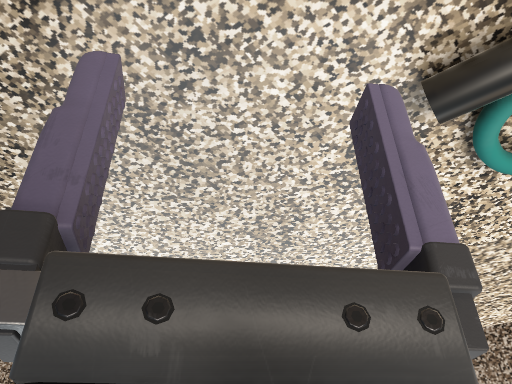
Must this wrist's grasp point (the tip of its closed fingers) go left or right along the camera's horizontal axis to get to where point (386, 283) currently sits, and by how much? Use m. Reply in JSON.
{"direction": "right", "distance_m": 0.026}

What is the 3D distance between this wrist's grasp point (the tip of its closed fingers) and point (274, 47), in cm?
16.2

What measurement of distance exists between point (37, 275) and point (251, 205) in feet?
1.14

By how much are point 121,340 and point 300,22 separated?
0.24m

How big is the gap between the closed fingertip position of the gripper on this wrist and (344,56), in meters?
0.18

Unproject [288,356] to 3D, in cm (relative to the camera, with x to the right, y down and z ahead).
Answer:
(0.5, 2.5, 6.4)

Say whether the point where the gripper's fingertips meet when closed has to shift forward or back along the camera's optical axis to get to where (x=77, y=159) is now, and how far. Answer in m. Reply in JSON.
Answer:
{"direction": "back", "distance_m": 0.034}

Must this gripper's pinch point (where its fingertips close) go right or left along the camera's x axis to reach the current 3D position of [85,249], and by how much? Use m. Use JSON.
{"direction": "left", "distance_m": 0.034}

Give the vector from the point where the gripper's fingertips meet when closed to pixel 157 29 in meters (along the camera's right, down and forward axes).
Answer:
(-0.057, -0.070, 0.137)

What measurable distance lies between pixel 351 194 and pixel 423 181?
307mm

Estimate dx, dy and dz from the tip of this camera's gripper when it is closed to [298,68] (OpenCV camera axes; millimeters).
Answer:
(32, -53, 162)

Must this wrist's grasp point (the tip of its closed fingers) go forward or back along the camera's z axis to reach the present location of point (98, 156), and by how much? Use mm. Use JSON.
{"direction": "back", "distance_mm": 30}

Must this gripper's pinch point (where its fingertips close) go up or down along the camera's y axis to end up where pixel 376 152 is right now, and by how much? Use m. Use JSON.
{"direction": "down", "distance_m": 0.019}

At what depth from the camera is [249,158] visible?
0.36 m

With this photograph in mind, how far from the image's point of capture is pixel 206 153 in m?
0.36

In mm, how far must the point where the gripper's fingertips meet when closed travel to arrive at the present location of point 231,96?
186

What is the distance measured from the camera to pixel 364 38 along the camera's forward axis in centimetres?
27.1

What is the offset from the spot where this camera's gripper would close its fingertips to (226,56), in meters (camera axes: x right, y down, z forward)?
(-0.016, -0.058, 0.154)

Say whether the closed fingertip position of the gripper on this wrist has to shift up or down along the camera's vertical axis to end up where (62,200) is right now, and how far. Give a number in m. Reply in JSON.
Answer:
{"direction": "down", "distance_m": 0.032}

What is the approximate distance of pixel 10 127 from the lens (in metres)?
0.33
